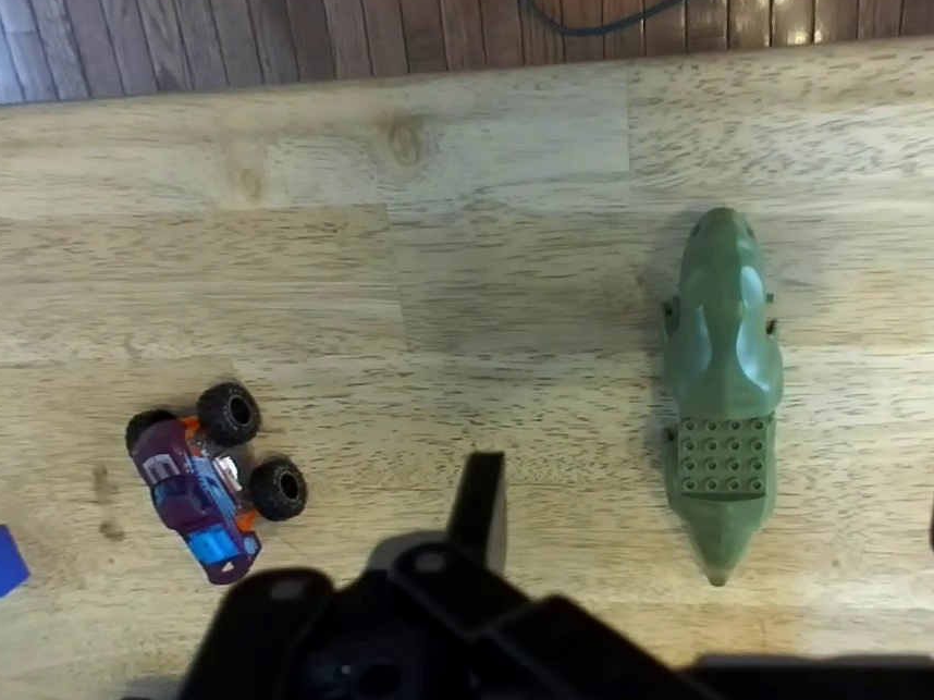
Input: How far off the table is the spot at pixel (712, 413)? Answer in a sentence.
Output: It's 51 mm up.
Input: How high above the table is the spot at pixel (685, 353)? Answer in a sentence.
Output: Its height is 43 mm.
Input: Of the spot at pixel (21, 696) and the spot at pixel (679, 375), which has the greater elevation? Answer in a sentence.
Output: The spot at pixel (679, 375) is higher.
